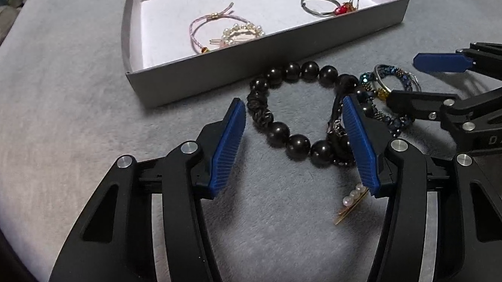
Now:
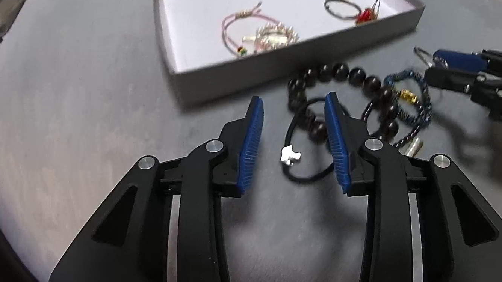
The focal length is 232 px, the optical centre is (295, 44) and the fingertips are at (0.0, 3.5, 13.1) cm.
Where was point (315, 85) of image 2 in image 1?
[280, 85]
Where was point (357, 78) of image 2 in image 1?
[327, 77]
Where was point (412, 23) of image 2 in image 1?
[397, 16]
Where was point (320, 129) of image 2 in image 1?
[278, 132]
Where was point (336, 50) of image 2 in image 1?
[309, 48]
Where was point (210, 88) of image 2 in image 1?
[168, 89]
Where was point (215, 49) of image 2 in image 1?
[181, 51]
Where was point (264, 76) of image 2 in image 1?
[227, 76]
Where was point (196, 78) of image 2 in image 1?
[151, 78]
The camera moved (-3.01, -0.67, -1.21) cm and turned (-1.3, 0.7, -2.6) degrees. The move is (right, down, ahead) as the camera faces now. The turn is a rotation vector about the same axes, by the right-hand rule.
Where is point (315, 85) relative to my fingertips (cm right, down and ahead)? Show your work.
Match in image 1: (280, 85)
Lens distortion: small
Corrected for the turn = (280, 85) rotated by (1.3, -0.7, 2.6) degrees = (275, 79)
Shift in x = 275 - 315 = -40 px
Pixels from centre = 275 - 295 = -20 px
Depth = (focal length * move right - pixels from centre * move ahead) / shift = (232 * (-3.01) - (-20) * (-1.21)) / (-40) = (-698.32 - 24.2) / (-40) = -722.52 / (-40) = 18.1 cm
Right of the camera = (x - centre x) * depth / focal length = (315 - 295) * 18.1 / 232 = 1.6 cm
Down from the camera = (y - centre y) * depth / focal length = (85 - 44) * 18.1 / 232 = 3.2 cm
Offset = (right, down, depth) - fingertips = (1.6, 3.2, 18.1) - (0.0, 3.5, 13.1) = (1.6, -0.3, 5.0) cm
Between the fingers? no
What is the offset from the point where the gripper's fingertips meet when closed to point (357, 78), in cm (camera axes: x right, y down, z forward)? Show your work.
Match in image 1: (327, 77)
Lens distortion: small
Corrected for the turn = (327, 77) rotated by (1.3, -0.7, 2.6) degrees = (323, 73)
Shift in x = 323 - 357 = -34 px
Pixels from centre = 323 - 295 = 28 px
Depth = (focal length * move right - pixels from centre * move ahead) / shift = (232 * (-3.01) - 28 * (-1.21)) / (-34) = (-698.32 - (-33.88)) / (-34) = -664.44 / (-34) = 19.5 cm
Right of the camera ≈ 5.4 cm
Down from the camera ≈ 2.9 cm
Offset = (right, down, depth) - fingertips = (5.4, 2.9, 19.5) - (0.0, 3.5, 13.1) = (5.4, -0.6, 6.4) cm
Between the fingers? no
